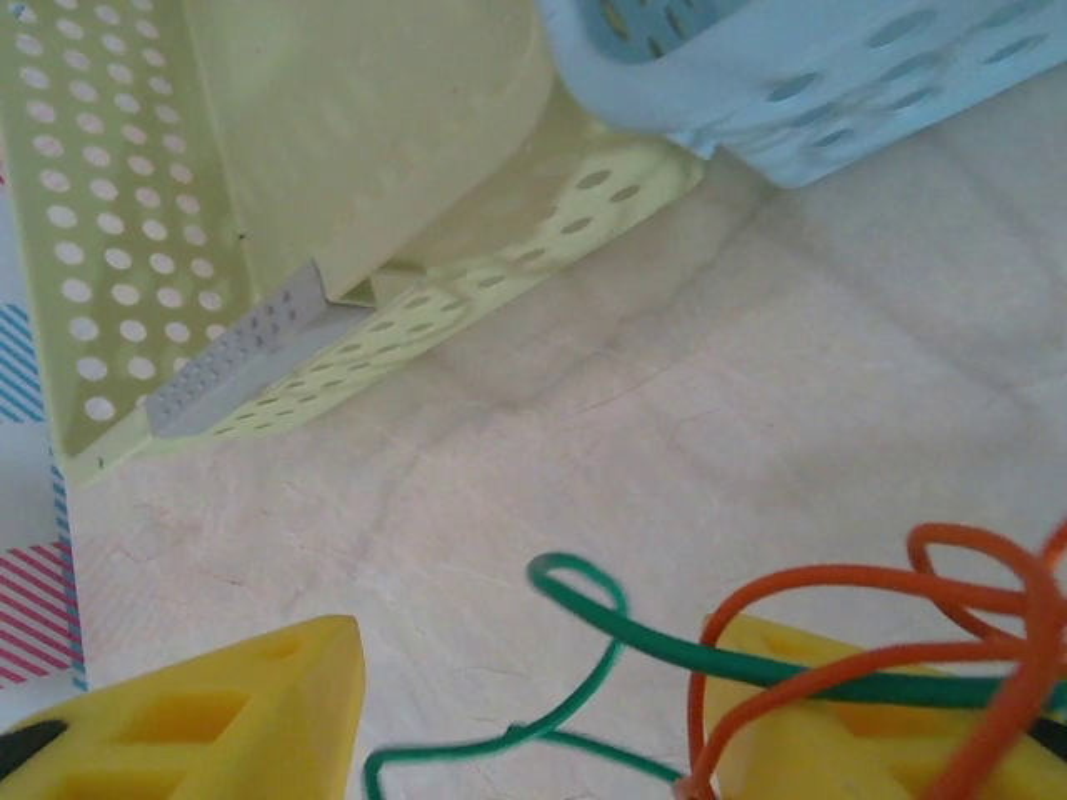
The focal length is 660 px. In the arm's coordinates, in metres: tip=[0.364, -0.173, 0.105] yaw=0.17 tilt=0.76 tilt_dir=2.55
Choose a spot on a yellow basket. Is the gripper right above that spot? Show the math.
Yellow basket: pixel (250, 200)
Going straight down, the gripper lands at: (723, 551)
Error right in the picture ≈ -0.196 m
Error up in the picture ≈ 0.129 m
Picture right, in the arm's axes = (cos(yaw), sin(yaw)) = (cos(0.17), sin(0.17)) = (0.986, 0.169)
Picture up, in the arm's axes = (-sin(yaw), cos(yaw)) = (-0.169, 0.986)
Move = error right × picture right + error up × picture up = -0.196 × (0.986, 0.169) + 0.129 × (-0.169, 0.986) = (-0.215, 0.094) m
Target = tip + move = (0.364, -0.173) + (-0.215, 0.094) = (0.149, -0.079) m
Distance to move = √((-0.215)² + 0.094²) = 0.235 m
Lined up (within 0.02 m)? 0.235 ≥ 0.02, so no
